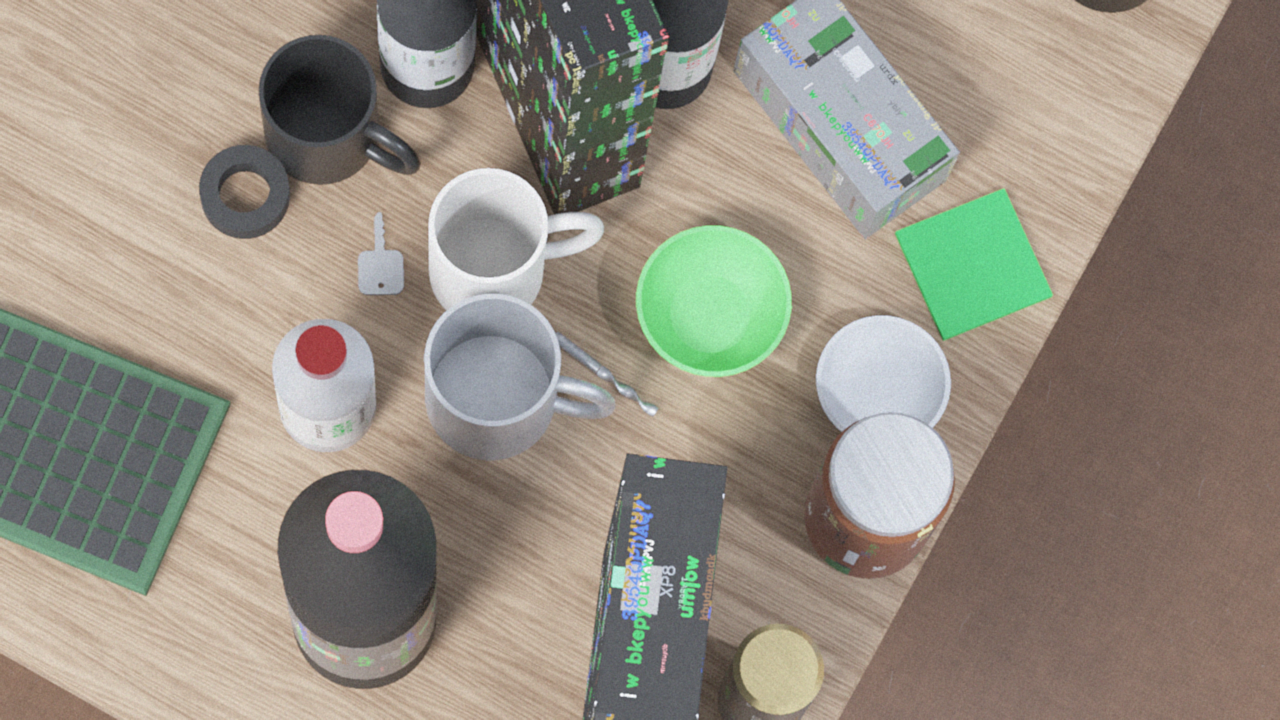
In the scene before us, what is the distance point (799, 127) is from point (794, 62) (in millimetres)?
42

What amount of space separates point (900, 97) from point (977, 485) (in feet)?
2.459

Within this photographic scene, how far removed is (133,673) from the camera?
2.327m

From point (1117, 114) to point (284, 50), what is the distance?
0.532 meters

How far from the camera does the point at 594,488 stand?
236.9 centimetres

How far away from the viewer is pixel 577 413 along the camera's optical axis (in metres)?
2.350

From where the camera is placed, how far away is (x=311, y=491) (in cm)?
211.2

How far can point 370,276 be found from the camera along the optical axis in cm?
238.9

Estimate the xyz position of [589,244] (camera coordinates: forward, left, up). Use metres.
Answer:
(2.361, 0.031, 0.071)

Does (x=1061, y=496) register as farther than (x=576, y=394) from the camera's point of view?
Yes

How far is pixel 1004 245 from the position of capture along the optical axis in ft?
7.915

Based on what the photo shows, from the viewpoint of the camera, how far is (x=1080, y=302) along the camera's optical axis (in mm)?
3102

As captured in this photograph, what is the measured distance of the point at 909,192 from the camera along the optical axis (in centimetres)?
236.9

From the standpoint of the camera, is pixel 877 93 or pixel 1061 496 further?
pixel 1061 496

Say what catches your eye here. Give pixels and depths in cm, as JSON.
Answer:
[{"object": "jar", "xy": [879, 495], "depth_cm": 223.3}, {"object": "bowl", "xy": [882, 372], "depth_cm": 239.1}]

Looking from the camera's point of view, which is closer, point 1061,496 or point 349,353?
point 349,353

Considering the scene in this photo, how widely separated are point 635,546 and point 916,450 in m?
0.249

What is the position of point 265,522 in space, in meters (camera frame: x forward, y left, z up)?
(2.353, 0.230, -0.100)
